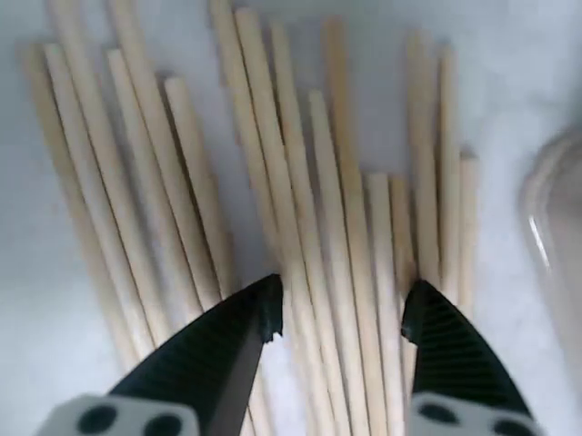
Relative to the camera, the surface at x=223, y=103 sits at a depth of 11.9 centimetres.
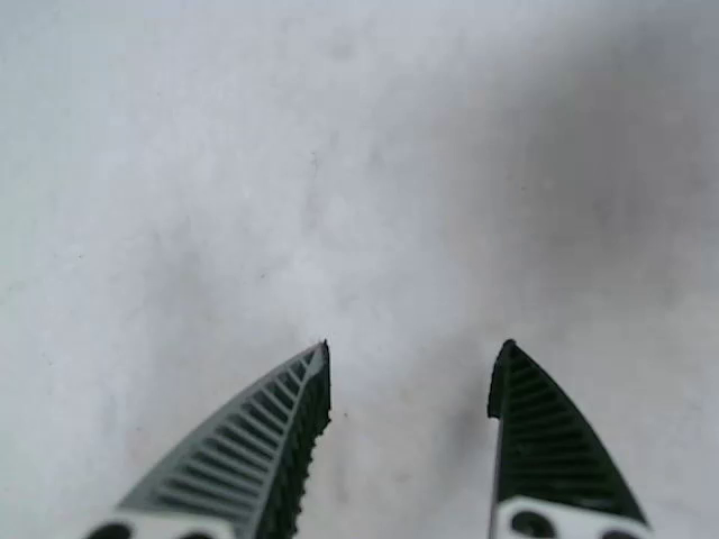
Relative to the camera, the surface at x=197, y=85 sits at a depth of 19.5 centimetres.
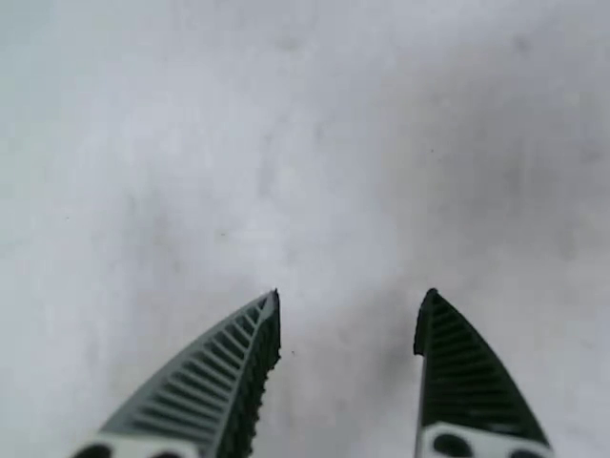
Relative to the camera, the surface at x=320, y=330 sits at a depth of 14.7 centimetres.
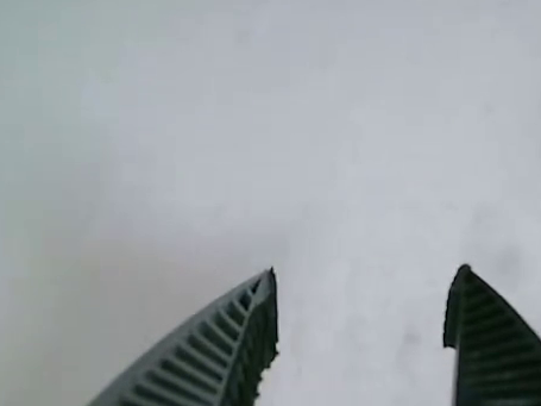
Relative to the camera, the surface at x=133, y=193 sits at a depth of 29.2 centimetres.
